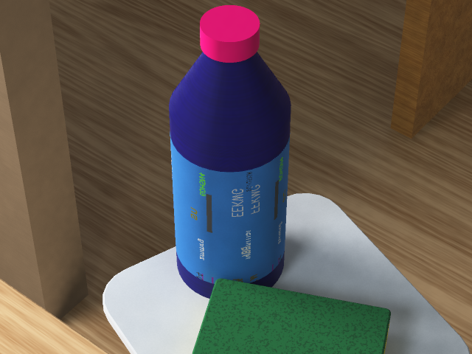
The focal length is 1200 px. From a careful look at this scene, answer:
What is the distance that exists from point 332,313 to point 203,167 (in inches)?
4.47

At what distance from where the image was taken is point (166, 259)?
2.384ft

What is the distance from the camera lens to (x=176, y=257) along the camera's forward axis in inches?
28.39

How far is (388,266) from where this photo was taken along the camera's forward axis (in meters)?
0.723

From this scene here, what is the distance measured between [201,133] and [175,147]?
29 mm

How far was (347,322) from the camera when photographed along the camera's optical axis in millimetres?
662

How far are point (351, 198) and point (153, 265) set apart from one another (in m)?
1.518

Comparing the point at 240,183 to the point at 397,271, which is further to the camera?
the point at 397,271

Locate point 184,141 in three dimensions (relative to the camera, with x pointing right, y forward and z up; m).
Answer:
(-0.027, 0.626, 0.018)

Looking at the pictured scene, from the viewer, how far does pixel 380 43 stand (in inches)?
100.07

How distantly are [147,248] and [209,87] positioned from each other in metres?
1.538

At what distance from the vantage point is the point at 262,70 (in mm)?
615

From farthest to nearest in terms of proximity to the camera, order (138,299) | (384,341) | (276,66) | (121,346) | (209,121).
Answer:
1. (276,66)
2. (121,346)
3. (138,299)
4. (384,341)
5. (209,121)

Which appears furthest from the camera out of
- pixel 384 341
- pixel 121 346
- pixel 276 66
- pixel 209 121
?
pixel 276 66

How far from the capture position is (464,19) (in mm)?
2267

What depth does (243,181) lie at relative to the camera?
63.3 cm

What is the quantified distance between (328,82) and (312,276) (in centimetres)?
175.9

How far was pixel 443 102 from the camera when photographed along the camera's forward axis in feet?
7.806

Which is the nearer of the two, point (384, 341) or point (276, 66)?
point (384, 341)

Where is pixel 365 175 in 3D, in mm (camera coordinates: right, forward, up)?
(244, 2261, 2)

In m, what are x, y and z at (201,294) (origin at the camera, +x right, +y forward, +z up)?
(-0.020, 0.706, -0.069)

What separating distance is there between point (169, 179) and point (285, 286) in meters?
1.550
